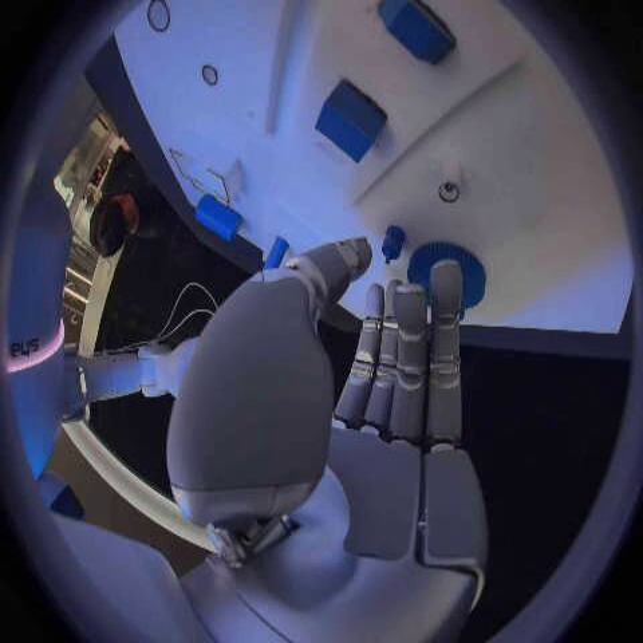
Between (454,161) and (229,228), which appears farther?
(229,228)

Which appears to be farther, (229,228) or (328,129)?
(229,228)

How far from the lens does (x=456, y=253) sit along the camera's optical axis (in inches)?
3.68

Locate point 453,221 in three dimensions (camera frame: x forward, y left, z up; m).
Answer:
(0.081, -0.074, 0.045)

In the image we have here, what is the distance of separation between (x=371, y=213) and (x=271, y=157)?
0.252 feet

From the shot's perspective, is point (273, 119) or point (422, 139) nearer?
point (422, 139)

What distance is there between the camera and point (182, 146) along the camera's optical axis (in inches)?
4.12

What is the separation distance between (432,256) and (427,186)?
4.3cm

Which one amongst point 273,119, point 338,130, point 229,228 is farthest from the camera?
point 229,228

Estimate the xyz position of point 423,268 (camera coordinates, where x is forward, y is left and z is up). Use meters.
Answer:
(0.115, -0.072, 0.030)

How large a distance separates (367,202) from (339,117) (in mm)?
63

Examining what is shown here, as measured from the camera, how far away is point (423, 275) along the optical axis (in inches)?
4.69

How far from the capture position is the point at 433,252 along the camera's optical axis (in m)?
0.104

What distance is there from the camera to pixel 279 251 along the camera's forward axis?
184mm

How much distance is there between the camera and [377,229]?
0.401 feet

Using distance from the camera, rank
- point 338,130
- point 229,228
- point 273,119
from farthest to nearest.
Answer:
point 229,228, point 273,119, point 338,130

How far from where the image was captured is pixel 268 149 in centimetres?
9.8

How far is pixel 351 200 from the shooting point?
0.357 feet

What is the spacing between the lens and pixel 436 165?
0.062 m

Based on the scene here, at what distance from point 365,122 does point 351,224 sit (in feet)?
0.268

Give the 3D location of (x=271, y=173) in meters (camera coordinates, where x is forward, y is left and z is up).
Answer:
(0.120, 0.039, 0.091)

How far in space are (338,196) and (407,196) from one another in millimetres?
46

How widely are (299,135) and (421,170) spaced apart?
66 mm
